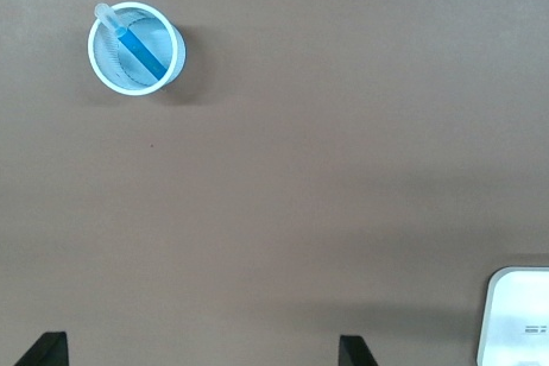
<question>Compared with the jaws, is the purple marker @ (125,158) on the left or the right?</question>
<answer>not found</answer>
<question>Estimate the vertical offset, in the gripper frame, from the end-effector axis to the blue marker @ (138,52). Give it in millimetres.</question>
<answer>155 up</answer>
